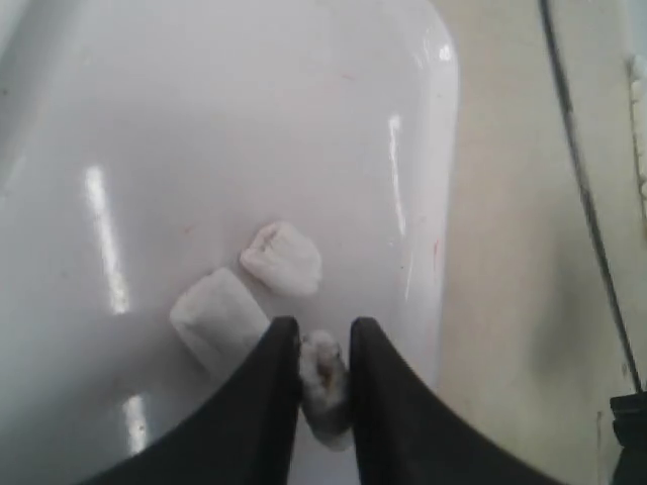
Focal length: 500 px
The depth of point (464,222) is 27.7 centimeters.
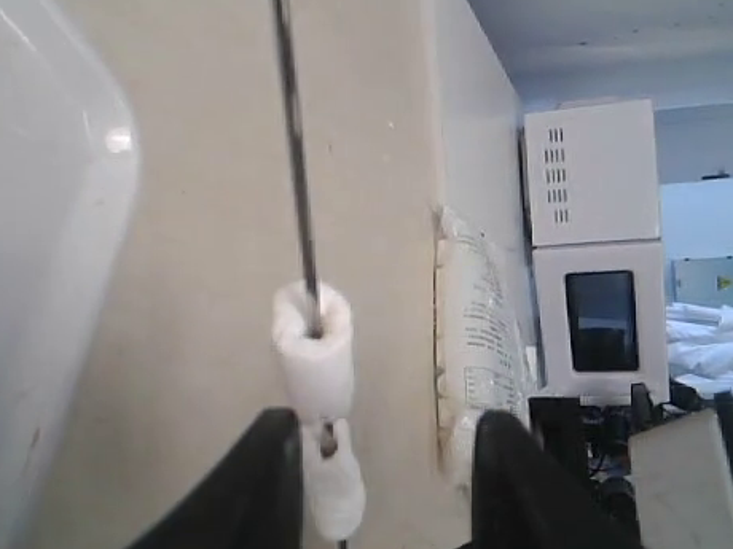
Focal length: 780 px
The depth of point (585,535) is 8.2 centimeters.
